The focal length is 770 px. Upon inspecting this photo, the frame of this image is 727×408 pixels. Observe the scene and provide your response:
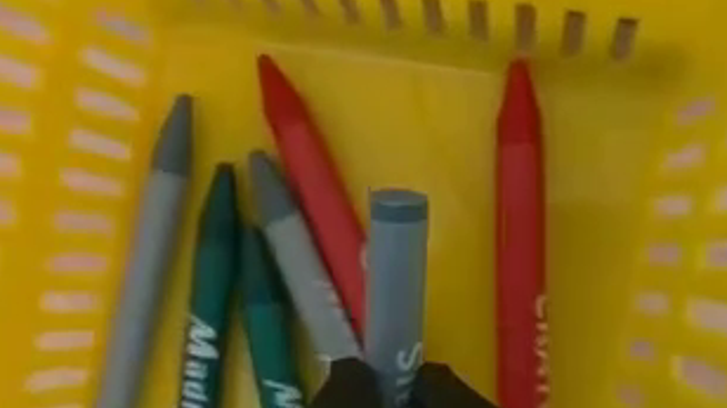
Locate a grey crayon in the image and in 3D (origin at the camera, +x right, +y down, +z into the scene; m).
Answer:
[400, 305], at (0.004, 0.013, 0.095)

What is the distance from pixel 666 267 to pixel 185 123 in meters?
0.084

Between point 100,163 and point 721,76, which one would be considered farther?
point 100,163

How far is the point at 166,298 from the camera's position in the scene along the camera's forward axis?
14.1cm

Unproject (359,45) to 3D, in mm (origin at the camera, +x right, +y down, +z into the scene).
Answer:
(-1, -27, 135)

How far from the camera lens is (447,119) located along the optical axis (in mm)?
133

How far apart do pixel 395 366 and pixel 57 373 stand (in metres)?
0.068

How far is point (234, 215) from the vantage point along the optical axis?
0.450 feet

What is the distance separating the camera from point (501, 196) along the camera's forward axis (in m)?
0.126

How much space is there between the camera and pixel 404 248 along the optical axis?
0.093m

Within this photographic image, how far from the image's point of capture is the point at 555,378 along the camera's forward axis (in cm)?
12.6

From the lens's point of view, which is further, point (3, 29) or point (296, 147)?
point (296, 147)

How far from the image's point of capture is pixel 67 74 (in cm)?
12.3

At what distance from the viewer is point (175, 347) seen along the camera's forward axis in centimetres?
14.0

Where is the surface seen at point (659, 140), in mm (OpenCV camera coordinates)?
(46, -10, 122)

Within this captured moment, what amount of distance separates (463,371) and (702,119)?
0.177 feet

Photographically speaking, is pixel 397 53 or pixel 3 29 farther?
pixel 397 53
